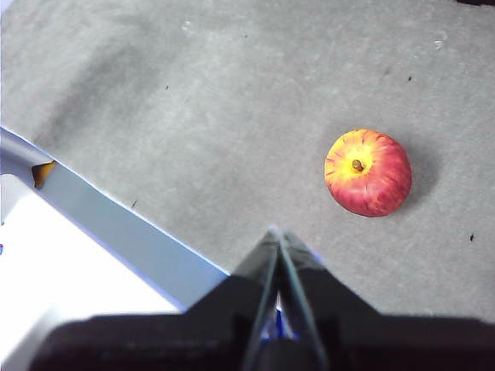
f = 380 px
### Is the apple on the gripper's right or left side? Format: JSON
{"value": "right"}

### What's the approach distance from the fingertips to the apple, in cm? Format: JSON
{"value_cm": 16.2}

